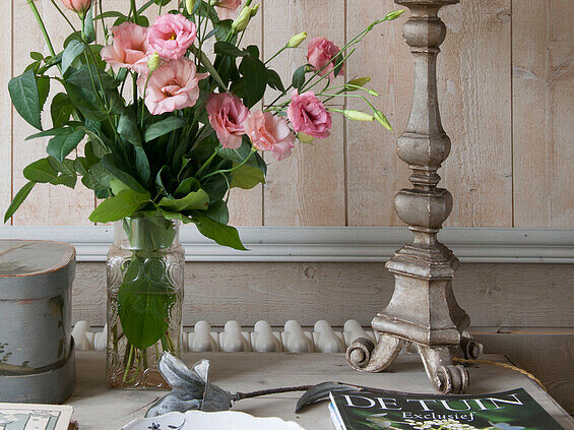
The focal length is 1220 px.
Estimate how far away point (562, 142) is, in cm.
179.7
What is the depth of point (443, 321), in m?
1.485
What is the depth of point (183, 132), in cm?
143.2
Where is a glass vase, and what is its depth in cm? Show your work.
Location: (143, 299)
Edges: (135, 386), (150, 216)
Apparent span = sqrt((150 - 135)^2 + (386 - 216)^2) = 171 px
Actual span: about 20.3 cm
Depth = focal length * actual span / apparent span = 1220 * 20.3 / 171 = 144.8 cm
